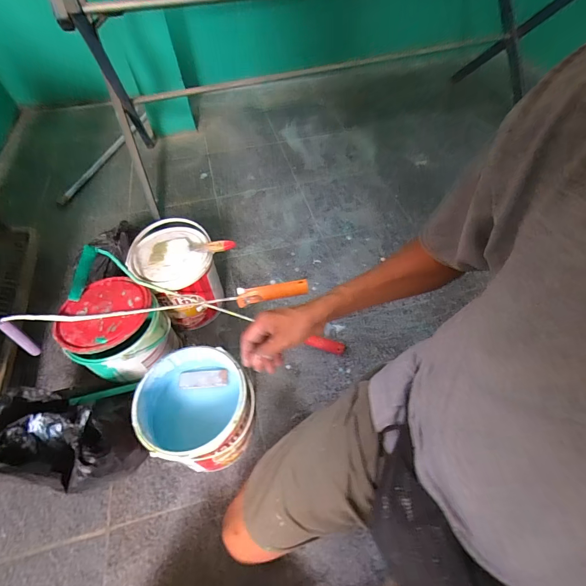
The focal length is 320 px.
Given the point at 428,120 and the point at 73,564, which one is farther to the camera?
the point at 428,120

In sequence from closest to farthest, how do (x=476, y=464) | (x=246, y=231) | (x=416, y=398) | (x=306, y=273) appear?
(x=476, y=464)
(x=416, y=398)
(x=306, y=273)
(x=246, y=231)

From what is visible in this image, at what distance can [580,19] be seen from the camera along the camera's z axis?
1.241 meters

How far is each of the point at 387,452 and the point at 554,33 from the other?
176.8cm

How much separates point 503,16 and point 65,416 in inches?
82.11

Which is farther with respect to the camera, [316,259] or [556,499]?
[316,259]

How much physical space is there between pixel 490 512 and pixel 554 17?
70.23 inches

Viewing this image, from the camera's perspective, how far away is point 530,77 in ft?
4.613

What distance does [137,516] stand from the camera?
60.2 centimetres

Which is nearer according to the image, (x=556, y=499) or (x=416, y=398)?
(x=556, y=499)

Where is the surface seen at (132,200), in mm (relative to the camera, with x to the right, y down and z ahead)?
(-577, -331, 1156)

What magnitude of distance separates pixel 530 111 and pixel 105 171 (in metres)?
1.406

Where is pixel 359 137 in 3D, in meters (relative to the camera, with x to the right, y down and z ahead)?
(0.285, -0.668, 1.382)

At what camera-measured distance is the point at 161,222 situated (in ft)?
2.570

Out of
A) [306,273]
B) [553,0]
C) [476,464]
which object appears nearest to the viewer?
[476,464]

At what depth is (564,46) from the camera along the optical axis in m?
1.319

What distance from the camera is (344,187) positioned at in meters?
1.176

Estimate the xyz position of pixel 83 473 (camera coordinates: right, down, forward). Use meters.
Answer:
(-0.300, 0.258, 0.462)

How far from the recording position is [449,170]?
120.8 centimetres

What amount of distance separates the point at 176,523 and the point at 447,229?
2.211 feet

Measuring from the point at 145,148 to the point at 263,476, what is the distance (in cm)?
136.2

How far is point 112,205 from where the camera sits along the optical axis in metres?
1.165

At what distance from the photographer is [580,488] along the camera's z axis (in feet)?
0.738
